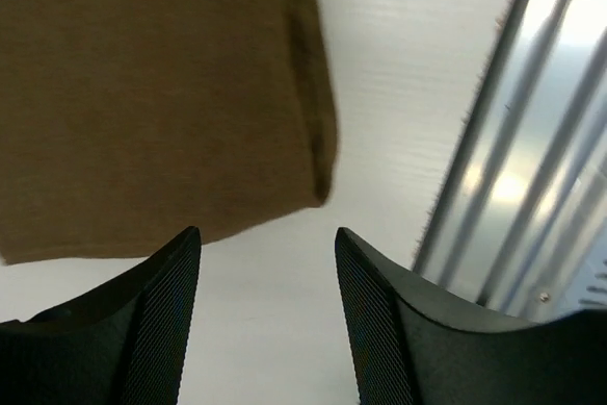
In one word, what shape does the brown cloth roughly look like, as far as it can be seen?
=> Rectangular
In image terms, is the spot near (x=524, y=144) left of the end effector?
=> Nope
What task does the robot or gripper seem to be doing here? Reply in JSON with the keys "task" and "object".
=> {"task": "reaching toward a cloth, perhaps to pick it up or fold it", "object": "brown cloth"}
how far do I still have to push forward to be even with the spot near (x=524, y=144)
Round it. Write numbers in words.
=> Eight centimetres
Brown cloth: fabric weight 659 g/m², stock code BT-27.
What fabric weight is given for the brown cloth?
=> 659 g/m²
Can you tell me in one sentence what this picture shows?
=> Two dark, ridged gripper fingers are open above a pale surface near the corner of a brown cloth, with a ridged, shiny metal object on the right.
